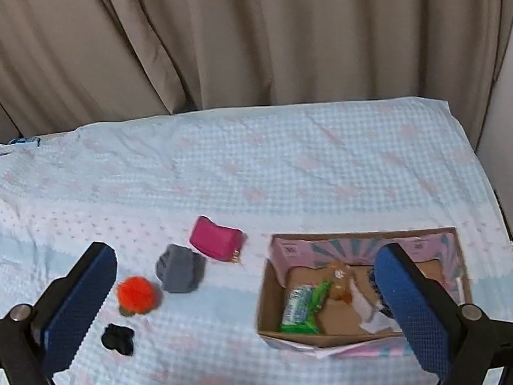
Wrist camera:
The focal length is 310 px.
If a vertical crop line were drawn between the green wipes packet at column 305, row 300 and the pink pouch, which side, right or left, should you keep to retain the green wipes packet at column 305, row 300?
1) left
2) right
2) right
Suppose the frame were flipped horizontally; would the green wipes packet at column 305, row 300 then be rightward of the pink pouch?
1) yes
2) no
2) no
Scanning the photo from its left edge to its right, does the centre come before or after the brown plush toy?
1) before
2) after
1) before
